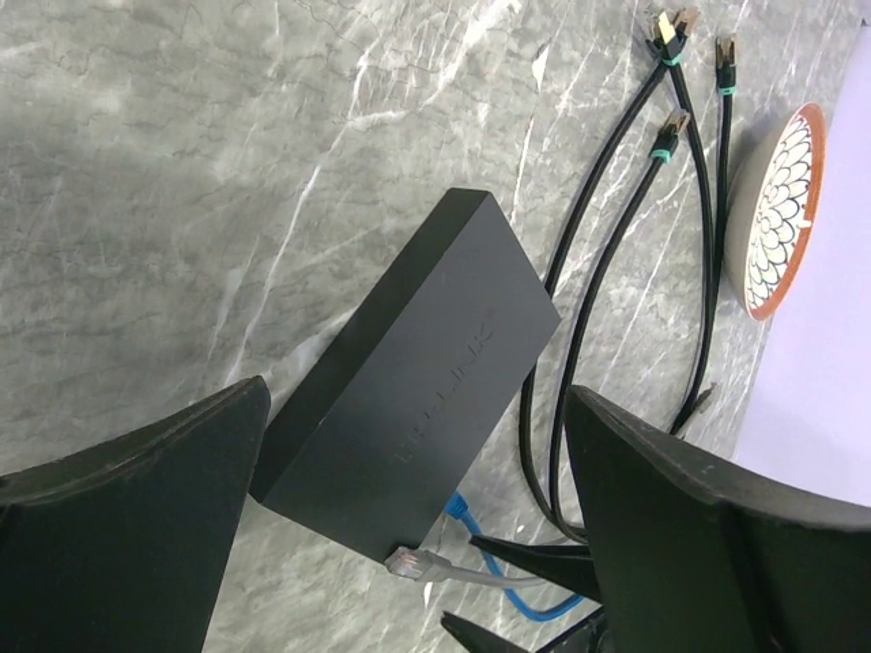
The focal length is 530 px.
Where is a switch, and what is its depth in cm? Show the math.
Pixel: (421, 367)
Edges: (315, 531), (510, 225)
Apparent size = sqrt((510 - 315)^2 + (531 - 225)^2) = 363 px
Physical size: about 15.8 cm
Depth = focal length * physical size / apparent size = 530 * 15.8 / 363 = 23.1 cm
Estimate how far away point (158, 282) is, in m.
0.174
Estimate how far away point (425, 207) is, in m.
0.245
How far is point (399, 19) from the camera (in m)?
0.211
